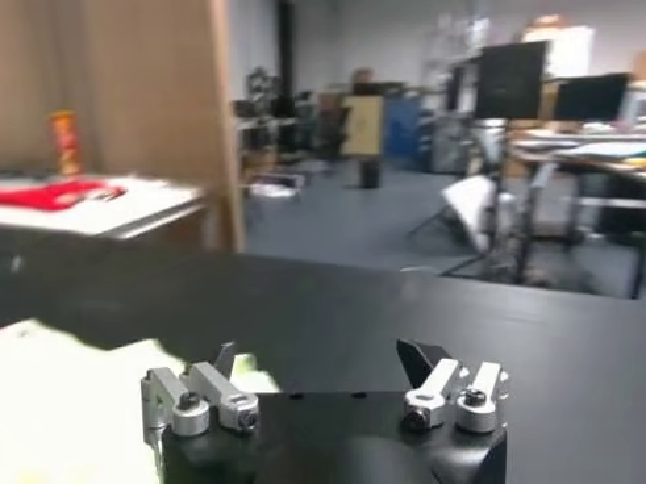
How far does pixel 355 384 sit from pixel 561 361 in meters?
0.194

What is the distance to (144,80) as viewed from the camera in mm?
1460

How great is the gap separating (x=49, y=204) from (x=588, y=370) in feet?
3.793

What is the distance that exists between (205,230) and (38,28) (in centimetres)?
91.3

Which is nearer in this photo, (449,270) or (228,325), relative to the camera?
(228,325)

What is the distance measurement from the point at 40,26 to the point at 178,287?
1.385 meters

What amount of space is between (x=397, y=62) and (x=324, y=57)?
1189mm

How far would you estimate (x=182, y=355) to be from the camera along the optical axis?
42.3cm

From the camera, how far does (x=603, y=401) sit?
0.354m

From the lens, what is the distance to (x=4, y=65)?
1.484 meters

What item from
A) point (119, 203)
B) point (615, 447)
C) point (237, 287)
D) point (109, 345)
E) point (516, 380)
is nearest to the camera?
point (615, 447)

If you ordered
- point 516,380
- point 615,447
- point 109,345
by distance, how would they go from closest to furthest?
point 615,447, point 516,380, point 109,345

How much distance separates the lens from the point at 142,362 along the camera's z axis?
0.401 meters

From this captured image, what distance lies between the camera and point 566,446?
1.012 feet

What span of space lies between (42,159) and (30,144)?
0.225 ft

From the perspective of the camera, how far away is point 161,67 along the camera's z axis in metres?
1.446

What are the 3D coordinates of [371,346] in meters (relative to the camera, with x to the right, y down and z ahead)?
(0.048, 0.105, 0.436)

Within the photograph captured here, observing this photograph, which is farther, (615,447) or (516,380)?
(516,380)

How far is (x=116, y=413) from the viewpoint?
32.6cm

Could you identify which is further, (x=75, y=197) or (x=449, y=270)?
(x=449, y=270)

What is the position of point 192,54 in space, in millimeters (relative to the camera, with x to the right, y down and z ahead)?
(-437, -627, 1433)

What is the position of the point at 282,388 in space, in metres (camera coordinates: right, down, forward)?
(-0.036, 0.128, 0.373)

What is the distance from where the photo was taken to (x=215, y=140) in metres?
1.508
